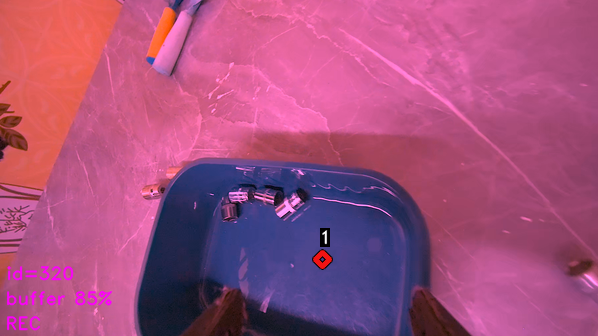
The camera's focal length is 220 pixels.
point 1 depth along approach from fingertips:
3.9 inches
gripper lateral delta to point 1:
right: 0.1 inches
